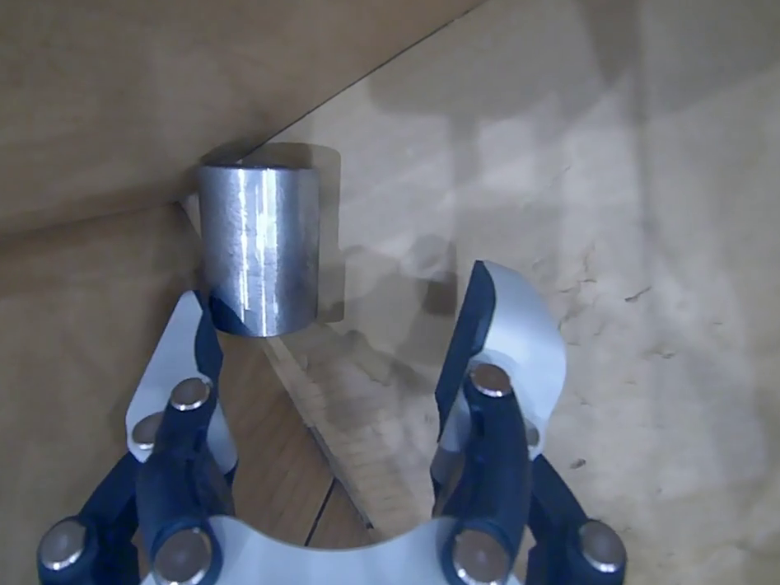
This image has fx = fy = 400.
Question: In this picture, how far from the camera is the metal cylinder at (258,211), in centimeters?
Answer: I'd estimate 12.8cm.

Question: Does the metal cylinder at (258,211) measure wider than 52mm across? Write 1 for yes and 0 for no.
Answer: 0

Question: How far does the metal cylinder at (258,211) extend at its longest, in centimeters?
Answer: That's around 5.7cm.

